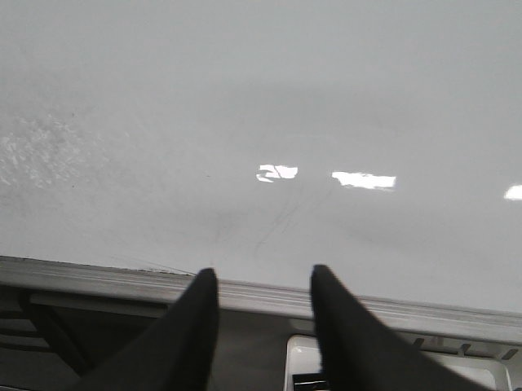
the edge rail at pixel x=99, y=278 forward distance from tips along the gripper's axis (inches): 5.5
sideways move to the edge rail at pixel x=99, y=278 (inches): left by 4.4
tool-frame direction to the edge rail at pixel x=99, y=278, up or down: down
